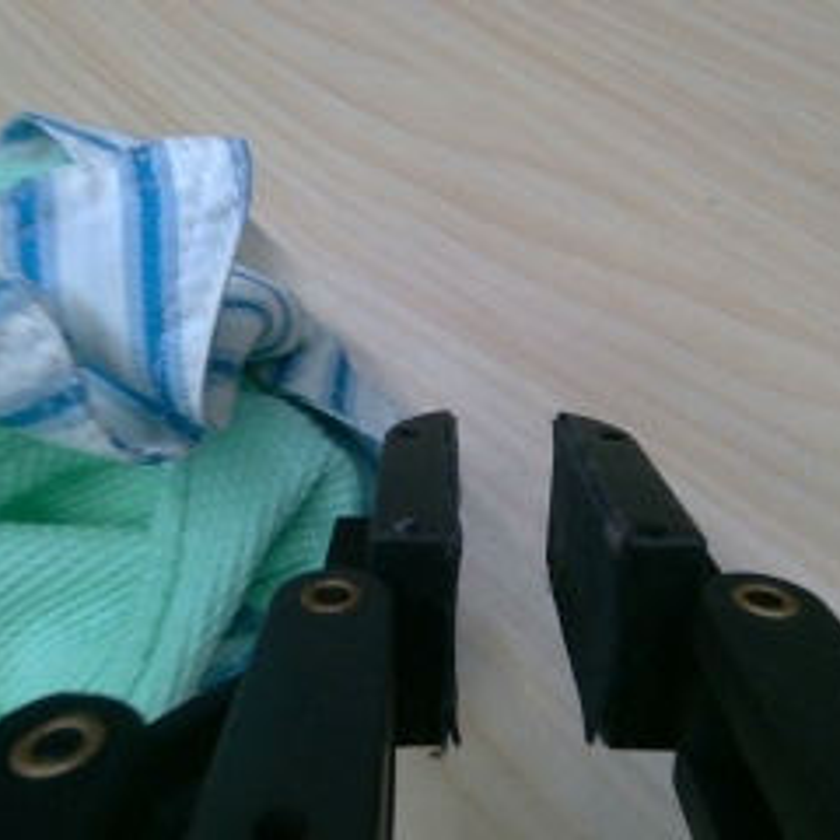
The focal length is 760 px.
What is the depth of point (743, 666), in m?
0.06
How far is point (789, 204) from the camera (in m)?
0.19
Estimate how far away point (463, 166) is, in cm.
19.4
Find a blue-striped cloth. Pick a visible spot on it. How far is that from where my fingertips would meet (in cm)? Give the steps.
Where the fingertips would meet: pixel (486, 464), depth ~ 11.2 cm
Blue-striped cloth: pixel (124, 323), depth ~ 9.3 cm
Forward = object depth - fingertip depth = 9.3 - 11.2 = -1.9 cm
Right of the fingertips ~ -4.6 cm
Down from the fingertips ~ -1.8 cm
Straight-line distance = sqrt(forward**2 + right**2 + down**2) = sqrt((-1.9)**2 + (-4.6)**2 + (-1.8)**2) = 5.3 cm
